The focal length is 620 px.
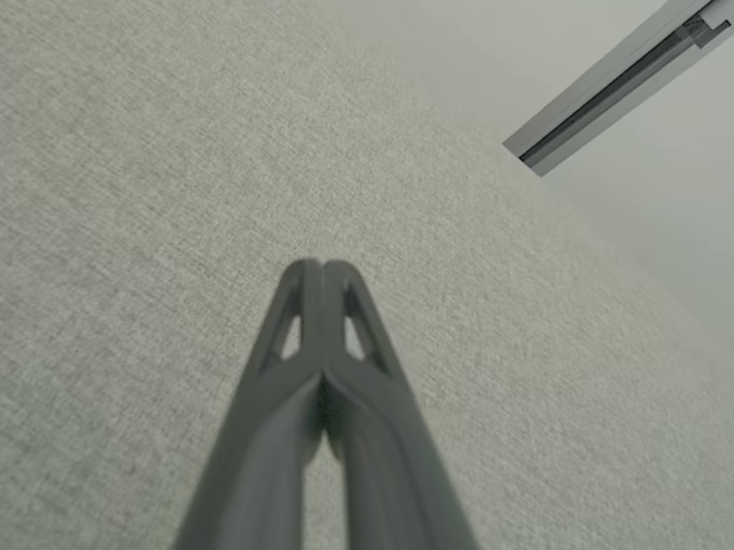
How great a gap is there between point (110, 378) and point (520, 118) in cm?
65.5

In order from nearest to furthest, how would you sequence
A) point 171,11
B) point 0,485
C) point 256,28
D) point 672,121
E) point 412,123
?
point 0,485 < point 171,11 < point 256,28 < point 412,123 < point 672,121

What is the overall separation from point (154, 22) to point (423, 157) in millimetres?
146

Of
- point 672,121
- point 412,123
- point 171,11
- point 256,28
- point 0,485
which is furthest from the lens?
point 672,121

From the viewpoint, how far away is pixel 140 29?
0.23 metres

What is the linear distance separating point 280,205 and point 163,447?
10.1cm

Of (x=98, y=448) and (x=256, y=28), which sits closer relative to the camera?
(x=98, y=448)

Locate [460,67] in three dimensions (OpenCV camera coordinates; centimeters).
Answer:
(10.6, -23.8, 69.0)

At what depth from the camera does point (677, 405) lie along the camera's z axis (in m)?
0.34

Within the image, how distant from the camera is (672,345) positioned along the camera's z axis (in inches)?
15.37

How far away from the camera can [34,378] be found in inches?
5.42

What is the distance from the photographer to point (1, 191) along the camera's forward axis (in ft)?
0.51

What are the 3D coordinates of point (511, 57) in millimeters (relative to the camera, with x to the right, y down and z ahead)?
(161, -243, 675)

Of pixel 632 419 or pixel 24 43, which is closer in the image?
pixel 24 43

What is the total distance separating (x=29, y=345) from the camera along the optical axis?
0.460 feet

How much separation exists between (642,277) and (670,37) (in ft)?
1.18

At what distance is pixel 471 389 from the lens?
233 mm

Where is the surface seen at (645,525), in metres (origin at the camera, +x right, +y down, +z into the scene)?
(0.112, 0.101, 0.257)

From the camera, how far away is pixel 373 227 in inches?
9.85

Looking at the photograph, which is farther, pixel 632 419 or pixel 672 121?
pixel 672 121

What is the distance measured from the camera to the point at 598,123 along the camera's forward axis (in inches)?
28.29

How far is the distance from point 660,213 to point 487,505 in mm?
674

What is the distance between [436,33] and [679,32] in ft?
0.84
